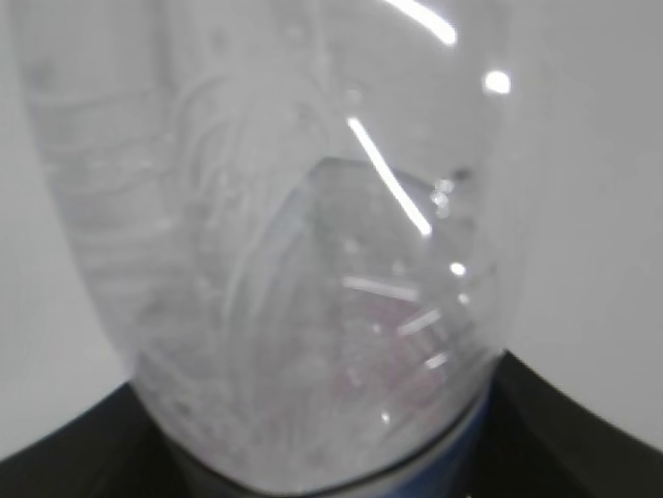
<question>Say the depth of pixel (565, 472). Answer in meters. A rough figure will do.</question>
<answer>0.06 m</answer>
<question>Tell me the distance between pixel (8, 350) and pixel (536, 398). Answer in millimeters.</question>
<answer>168 mm</answer>
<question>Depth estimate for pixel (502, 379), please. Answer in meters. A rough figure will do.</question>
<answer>0.09 m</answer>
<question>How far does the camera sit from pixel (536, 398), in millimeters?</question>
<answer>83 mm</answer>
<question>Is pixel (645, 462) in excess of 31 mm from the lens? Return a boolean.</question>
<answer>true</answer>
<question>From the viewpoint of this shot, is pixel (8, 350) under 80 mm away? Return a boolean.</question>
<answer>false</answer>
